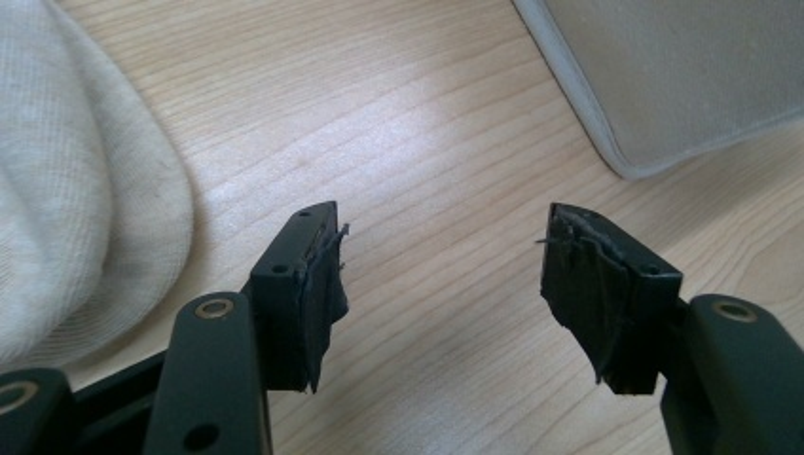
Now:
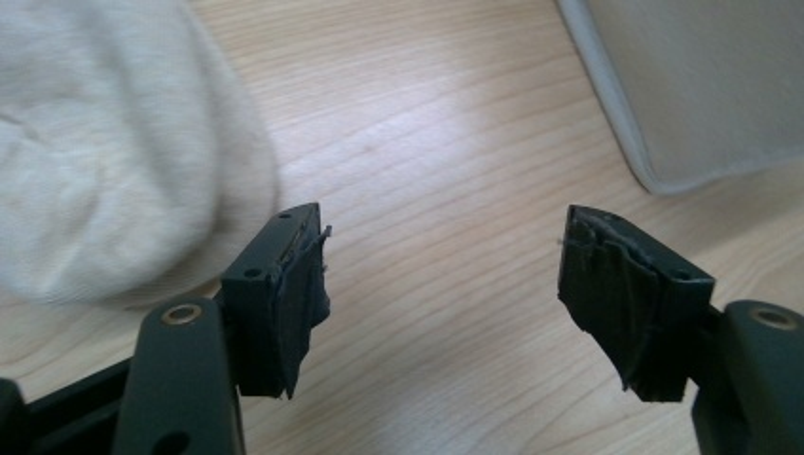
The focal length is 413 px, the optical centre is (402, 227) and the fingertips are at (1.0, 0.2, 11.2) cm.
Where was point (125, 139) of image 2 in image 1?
out of view
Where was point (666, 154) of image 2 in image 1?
[634, 135]
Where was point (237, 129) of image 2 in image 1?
[144, 158]
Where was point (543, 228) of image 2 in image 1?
[508, 229]
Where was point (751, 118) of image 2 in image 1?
[719, 87]
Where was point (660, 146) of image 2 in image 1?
[627, 127]
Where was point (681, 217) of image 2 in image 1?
[660, 200]
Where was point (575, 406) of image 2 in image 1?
[569, 414]
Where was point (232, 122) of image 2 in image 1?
[137, 150]
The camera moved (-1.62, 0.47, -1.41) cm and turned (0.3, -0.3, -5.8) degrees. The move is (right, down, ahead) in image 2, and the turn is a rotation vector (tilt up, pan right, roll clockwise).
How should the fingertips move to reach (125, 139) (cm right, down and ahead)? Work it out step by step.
In image 1: out of view, so can't triangulate
Depth ≈ 10.4 cm
Right of the camera = (x - centre x) * depth / focal length = (125 - 402) * 10.4 / 413 = -7.0 cm
Down from the camera = (y - centre y) * depth / focal length = (139 - 227) * 10.4 / 413 = -2.2 cm
From the fingertips = (right, down, depth) - fingertips = (-7.0, -2.2, 10.4) - (1.0, 0.2, 11.2) = (-8.0, -2.4, -0.8) cm
Between the fingers? no
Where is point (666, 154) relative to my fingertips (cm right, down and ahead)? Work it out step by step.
In image 1: (634, 135)
Lens distortion: small
Corrected for the turn = (634, 135) rotated by (-0.3, 0.3, 5.8) degrees = (645, 161)
Disparity in x = 645 - 666 = -21 px
Pixels from centre = 645 - 402 = 243 px
Depth = (focal length * move right - pixels from centre * move ahead) / disparity = (413 * (-1.62) - 243 * (-1.41)) / (-21) = (-669.06 - (-342.63)) / (-21) = -326.43 / (-21) = 15.5 cm
Right of the camera = (x - centre x) * depth / focal length = (666 - 402) * 15.5 / 413 = 9.9 cm
Down from the camera = (y - centre y) * depth / focal length = (154 - 227) * 15.5 / 413 = -2.7 cm
From the fingertips = (right, down, depth) - fingertips = (9.9, -2.7, 15.5) - (1.0, 0.2, 11.2) = (8.9, -2.9, 4.3) cm
Between the fingers? no
